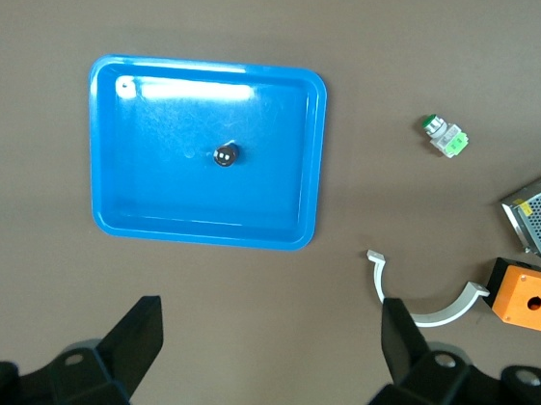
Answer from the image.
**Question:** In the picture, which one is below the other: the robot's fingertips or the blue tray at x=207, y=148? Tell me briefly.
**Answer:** The robot's fingertips appear below the blue tray at x=207, y=148 in the picture.

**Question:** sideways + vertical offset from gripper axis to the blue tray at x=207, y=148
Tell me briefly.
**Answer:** Shift 12.1 cm left and 7.0 cm up.

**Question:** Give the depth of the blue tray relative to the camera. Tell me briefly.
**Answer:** Close to 56.0 cm.

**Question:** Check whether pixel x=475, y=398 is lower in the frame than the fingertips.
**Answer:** Yes.

